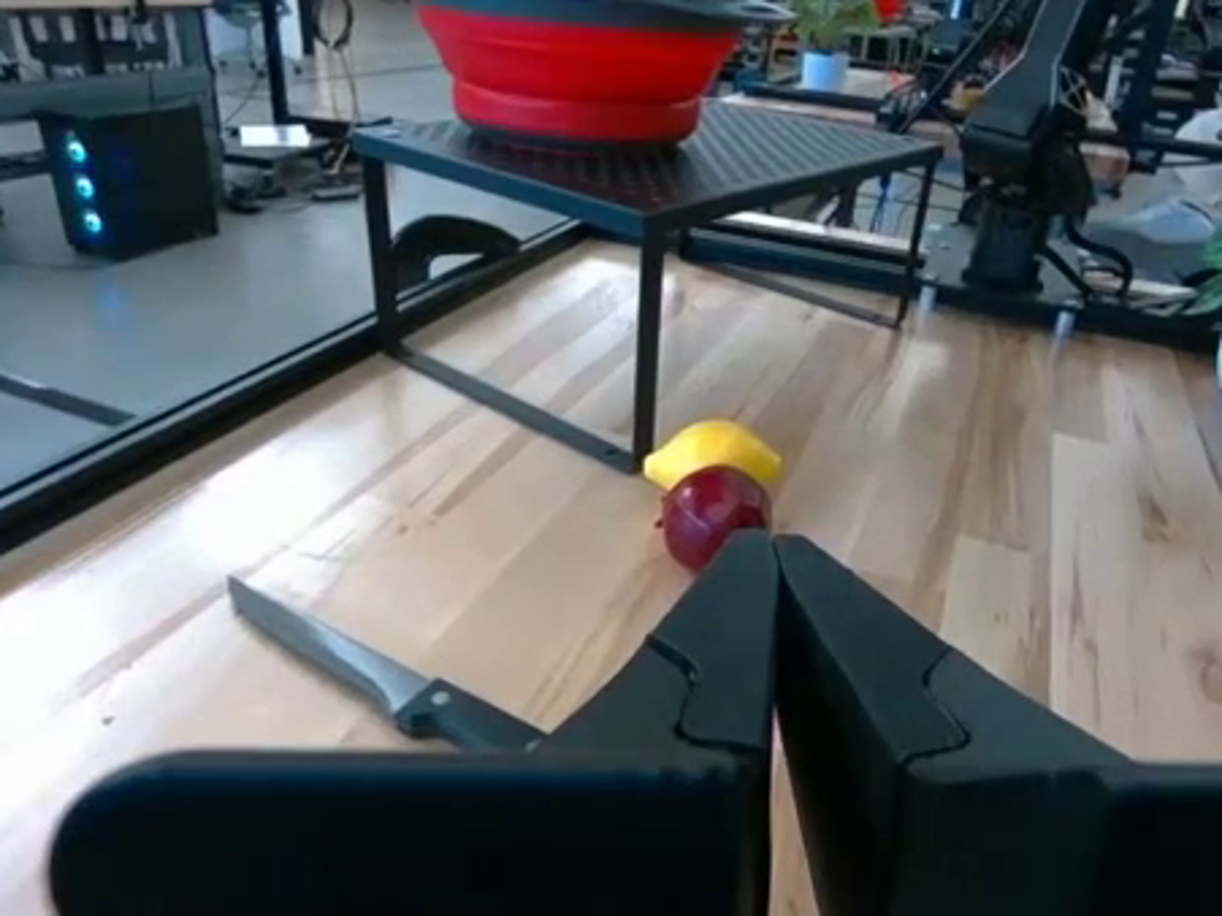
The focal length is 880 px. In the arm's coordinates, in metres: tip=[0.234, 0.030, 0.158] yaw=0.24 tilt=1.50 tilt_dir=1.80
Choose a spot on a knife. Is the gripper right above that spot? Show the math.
Knife: pixel (437, 711)
Where the gripper would land: below the image
Gap right in the image ≈ -0.077 m
Gap up in the image ≈ 0.135 m
Image right, in the arm's axes = (cos(yaw), sin(yaw)) = (cos(0.24), sin(0.24)) = (0.971, 0.238)
Image up, in the arm's axes = (-sin(yaw), cos(yaw)) = (-0.238, 0.971)
Move = gap right × image right + gap up × image up = -0.077 × (0.971, 0.238) + 0.135 × (-0.238, 0.971) = (-0.107, 0.113) m
Target = tip + move = (0.234, 0.030) + (-0.107, 0.113) = (0.127, 0.143) m
Distance to move = √((-0.107)² + 0.113²) = 0.156 m
Lined up (within 0.02 m)? 0.156 ≥ 0.02, so no
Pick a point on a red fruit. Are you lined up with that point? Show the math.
Red fruit: pixel (719, 500)
Where the gripper would land: below the image
Gap right in the image ≈ 0.015 m
Gap up in the image ≈ 0.234 m
Image right, in the arm's axes = (cos(yaw), sin(yaw)) = (cos(0.24), sin(0.24)) = (0.971, 0.238)
Image up, in the arm's axes = (-sin(yaw), cos(yaw)) = (-0.238, 0.971)
Move = gap right × image right + gap up × image up = 0.015 × (0.971, 0.238) + 0.234 × (-0.238, 0.971) = (-0.041, 0.231) m
Target = tip + move = (0.234, 0.030) + (-0.041, 0.231) = (0.193, 0.261) m
Distance to move = √((-0.041)² + 0.231²) = 0.235 m
Lined up (within 0.02 m)? 0.235 ≥ 0.02, so no
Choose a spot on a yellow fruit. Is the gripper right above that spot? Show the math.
Yellow fruit: pixel (713, 443)
Where the gripper would land: below the image
Gap right in the image ≈ 0.014 m
Gap up in the image ≈ 0.288 m
Image right, in the arm's axes = (cos(yaw), sin(yaw)) = (cos(0.24), sin(0.24)) = (0.971, 0.238)
Image up, in the arm's axes = (-sin(yaw), cos(yaw)) = (-0.238, 0.971)
Move = gap right × image right + gap up × image up = 0.014 × (0.971, 0.238) + 0.288 × (-0.238, 0.971) = (-0.055, 0.283) m
Target = tip + move = (0.234, 0.030) + (-0.055, 0.283) = (0.179, 0.313) m
Distance to move = √((-0.055)² + 0.283²) = 0.288 m
Lined up (within 0.02 m)? 0.288 ≥ 0.02, so no
